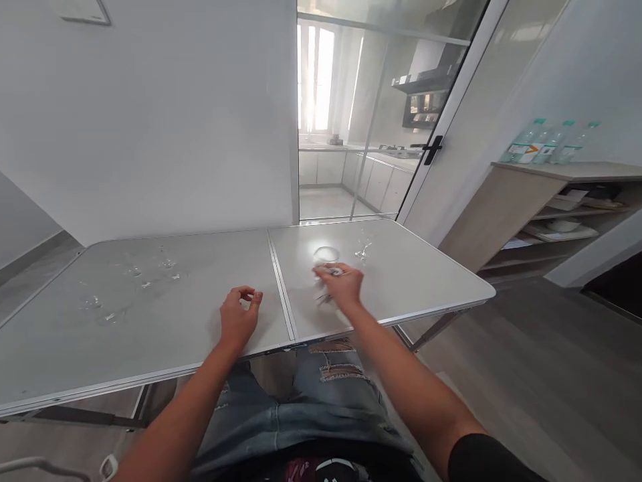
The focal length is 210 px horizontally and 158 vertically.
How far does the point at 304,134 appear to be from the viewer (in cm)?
303.7

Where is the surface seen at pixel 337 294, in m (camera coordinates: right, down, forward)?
(0.032, 0.147, 0.428)

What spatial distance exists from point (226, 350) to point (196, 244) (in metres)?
0.49

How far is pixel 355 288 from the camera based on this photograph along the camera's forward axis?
435mm

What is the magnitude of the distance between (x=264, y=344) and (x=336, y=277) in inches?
9.87

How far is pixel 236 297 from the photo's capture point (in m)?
0.43

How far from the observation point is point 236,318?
41.1cm

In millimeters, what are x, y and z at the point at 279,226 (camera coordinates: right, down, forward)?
(-169, -77, 837)

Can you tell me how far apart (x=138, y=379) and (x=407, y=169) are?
232.1cm

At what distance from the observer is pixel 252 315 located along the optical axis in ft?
1.38

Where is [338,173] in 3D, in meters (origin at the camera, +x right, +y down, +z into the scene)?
(0.253, -1.292, 3.008)

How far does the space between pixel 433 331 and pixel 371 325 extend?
65.6 cm

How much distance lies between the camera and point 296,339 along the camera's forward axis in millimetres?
455

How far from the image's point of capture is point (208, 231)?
28.43 inches

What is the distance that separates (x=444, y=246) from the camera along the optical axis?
1.37 m

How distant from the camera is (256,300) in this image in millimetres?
452
